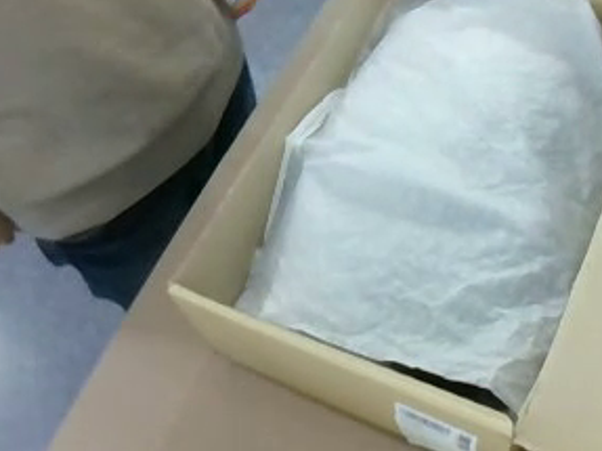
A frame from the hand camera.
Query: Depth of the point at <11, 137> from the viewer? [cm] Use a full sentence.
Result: Looking through the camera, the point at <11, 137> is about 61 cm away.
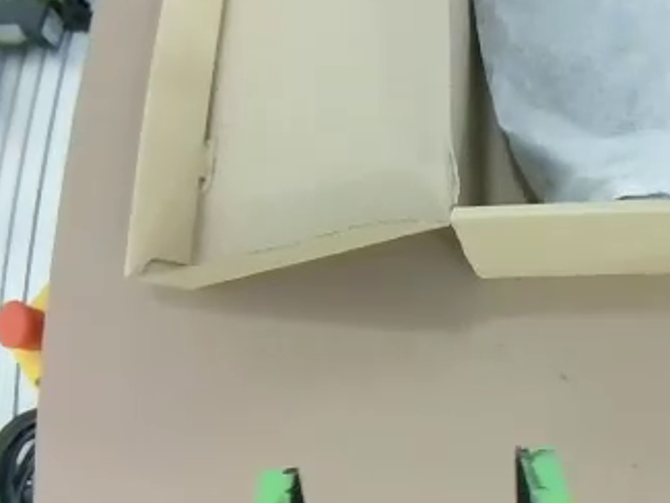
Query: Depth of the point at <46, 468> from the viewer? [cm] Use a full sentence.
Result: Looking through the camera, the point at <46, 468> is about 47 cm away.
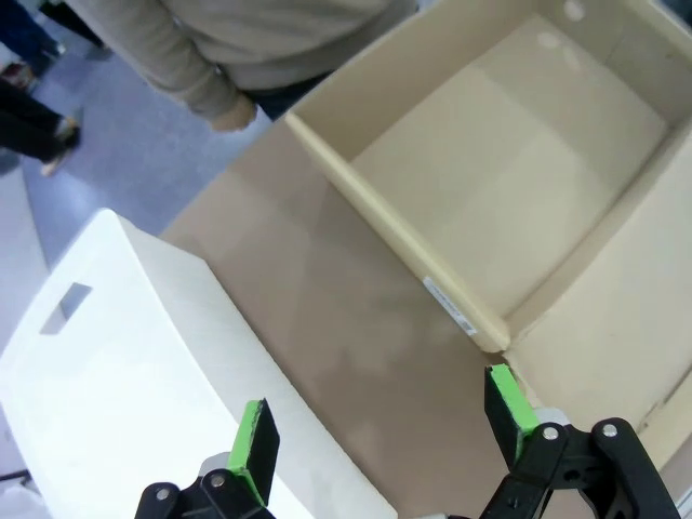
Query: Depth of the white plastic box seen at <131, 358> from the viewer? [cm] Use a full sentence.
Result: Looking through the camera, the white plastic box seen at <131, 358> is about 34 cm away.
